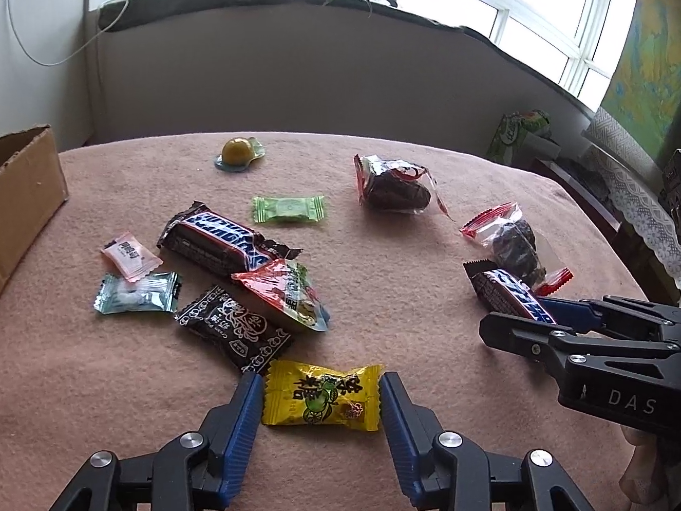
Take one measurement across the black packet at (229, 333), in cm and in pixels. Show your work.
Real size ≈ 2.2 cm
Edge pixels: (219, 349), (246, 308)
Apparent size = √((246 - 219)² + (349 - 308)²) = 49 px
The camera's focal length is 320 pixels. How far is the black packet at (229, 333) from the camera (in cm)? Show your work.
Depth = focal length · real size / apparent size = 320 · 2.2 / 49 = 14.4 cm
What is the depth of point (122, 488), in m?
0.056
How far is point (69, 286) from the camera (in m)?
0.137
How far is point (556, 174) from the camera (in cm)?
61.4
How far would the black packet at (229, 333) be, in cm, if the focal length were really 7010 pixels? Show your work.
Depth = focal length · real size / apparent size = 7010 · 2.2 / 49 = 314.7 cm
